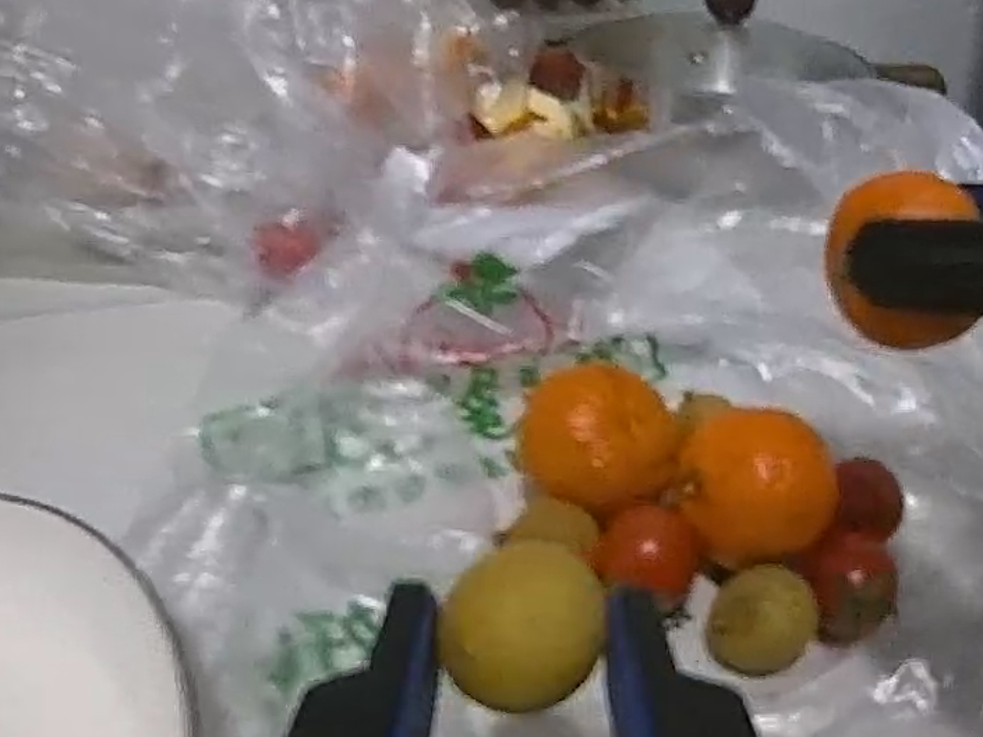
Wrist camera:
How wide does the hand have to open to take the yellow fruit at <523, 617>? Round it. The span of the yellow fruit at <523, 617> from edge to edge is 2 cm.
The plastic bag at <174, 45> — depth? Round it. The scene depth at the plastic bag at <174, 45> is 30 cm.
